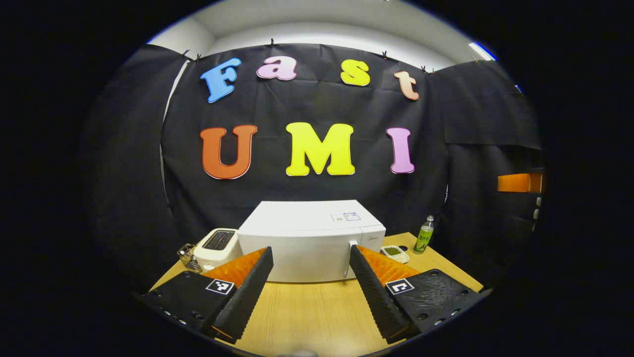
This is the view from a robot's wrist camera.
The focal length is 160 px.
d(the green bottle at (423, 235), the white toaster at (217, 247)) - 71.7 centimeters
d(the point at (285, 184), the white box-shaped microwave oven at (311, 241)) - 42.1 centimeters
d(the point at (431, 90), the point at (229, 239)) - 144.1 centimeters
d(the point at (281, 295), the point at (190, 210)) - 67.7 centimeters
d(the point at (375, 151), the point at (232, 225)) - 83.8 centimeters
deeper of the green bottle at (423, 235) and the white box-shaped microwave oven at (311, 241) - The green bottle
